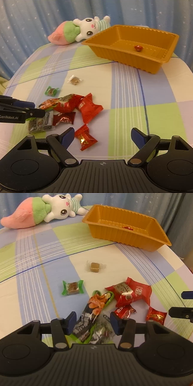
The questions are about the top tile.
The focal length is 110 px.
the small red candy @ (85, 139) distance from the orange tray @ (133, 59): 22 cm
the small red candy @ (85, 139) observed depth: 18 cm
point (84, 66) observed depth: 37 cm
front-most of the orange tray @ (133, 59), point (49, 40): The orange tray @ (133, 59)
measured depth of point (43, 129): 23 cm
